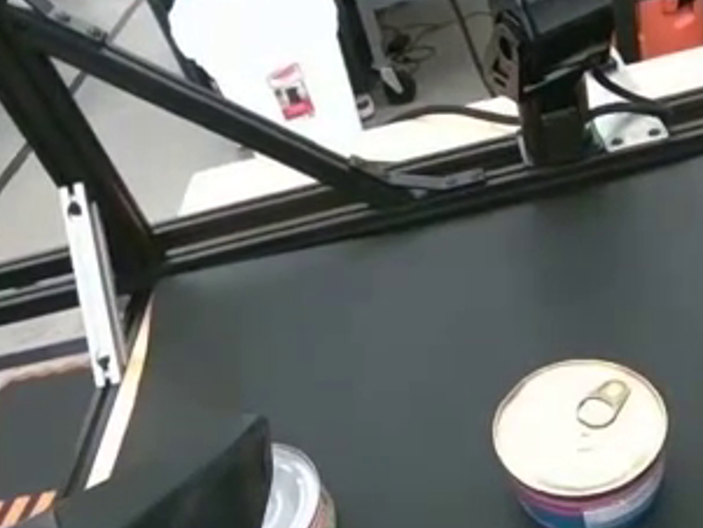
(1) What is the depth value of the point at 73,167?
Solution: 60.5 cm
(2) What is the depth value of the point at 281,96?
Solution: 237.2 cm
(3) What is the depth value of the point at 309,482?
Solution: 39.7 cm
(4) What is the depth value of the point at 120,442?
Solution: 52.2 cm
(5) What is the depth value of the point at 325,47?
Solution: 231.1 cm
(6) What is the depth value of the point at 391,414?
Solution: 46.1 cm
